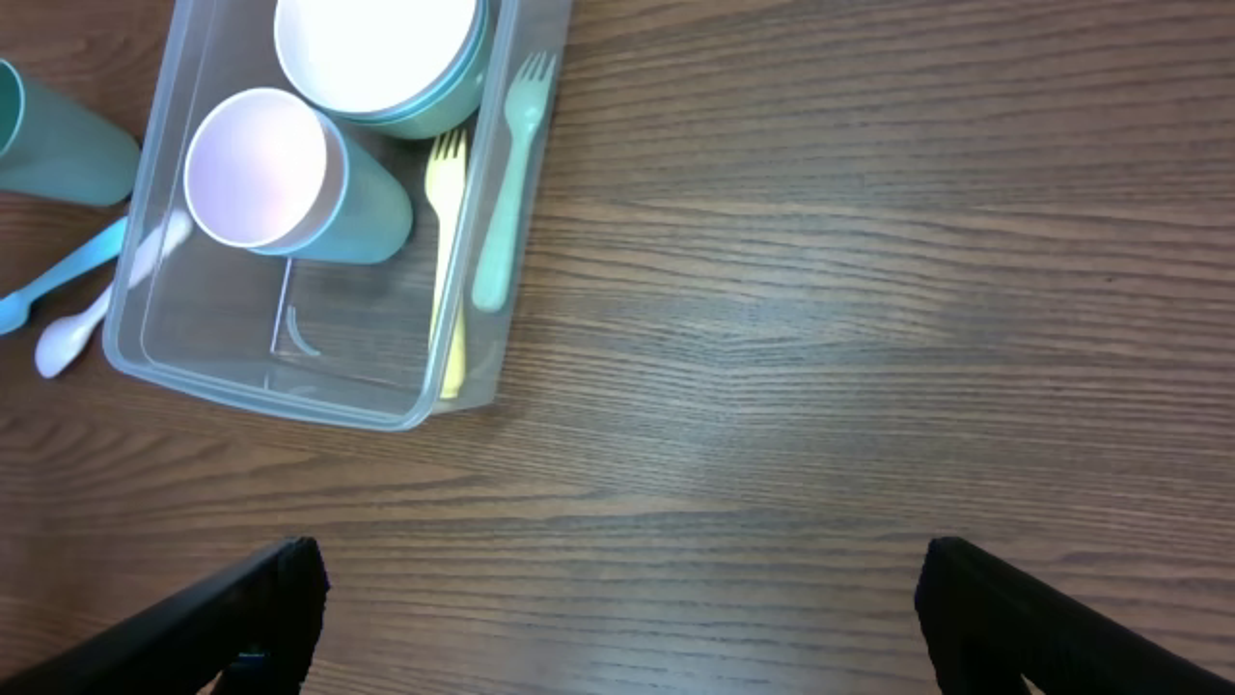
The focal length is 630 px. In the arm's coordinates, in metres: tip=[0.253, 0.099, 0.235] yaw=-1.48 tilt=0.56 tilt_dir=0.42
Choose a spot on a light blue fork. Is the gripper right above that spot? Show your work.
Light blue fork: pixel (533, 80)
Going straight down, the gripper lands at: (705, 454)
Offset right in the picture ≈ -0.083 m
Offset up in the picture ≈ 0.191 m
Picture right, in the arm's axes = (cos(yaw), sin(yaw)) = (cos(-1.48), sin(-1.48)) = (0.091, -0.996)
Picture up, in the arm's axes = (-sin(yaw), cos(yaw)) = (0.996, 0.091)
Move = offset right × picture right + offset up × picture up = -0.083 × (0.091, -0.996) + 0.191 × (0.996, 0.091) = (0.183, 0.100) m
New position = tip + move = (0.253, 0.099) + (0.183, 0.100) = (0.436, 0.199) m
Length of the move = √(0.183² + 0.100²) = 0.209 m
Lined up (within 0.02 m)? 0.209 ≥ 0.02, so no
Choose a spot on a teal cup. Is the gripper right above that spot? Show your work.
Teal cup: pixel (294, 195)
Going straight down, the gripper lands at: (705, 454)
Offset right in the picture ≈ -0.181 m
Offset up in the picture ≈ 0.120 m
Picture right, in the arm's axes = (cos(yaw), sin(yaw)) = (cos(-1.48), sin(-1.48)) = (0.091, -0.996)
Picture up, in the arm's axes = (-sin(yaw), cos(yaw)) = (0.996, 0.091)
Move = offset right × picture right + offset up × picture up = -0.181 × (0.091, -0.996) + 0.120 × (0.996, 0.091) = (0.103, 0.191) m
New position = tip + move = (0.253, 0.099) + (0.103, 0.191) = (0.356, 0.290) m
Length of the move = √(0.103² + 0.191²) = 0.217 m
Lined up (within 0.02 m)? 0.217 ≥ 0.02, so no
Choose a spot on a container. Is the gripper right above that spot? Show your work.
Container: pixel (298, 344)
Going straight down, the gripper lands at: (705, 454)
Offset right in the picture ≈ -0.256 m
Offset up in the picture ≈ 0.062 m
Picture right, in the arm's axes = (cos(yaw), sin(yaw)) = (cos(-1.48), sin(-1.48)) = (0.091, -0.996)
Picture up, in the arm's axes = (-sin(yaw), cos(yaw)) = (0.996, 0.091)
Move = offset right × picture right + offset up × picture up = -0.256 × (0.091, -0.996) + 0.062 × (0.996, 0.091) = (0.038, 0.261) m
New position = tip + move = (0.253, 0.099) + (0.038, 0.261) = (0.291, 0.360) m
Length of the move = √(0.038² + 0.261²) = 0.264 m
Lined up (within 0.02 m)? 0.264 ≥ 0.02, so no
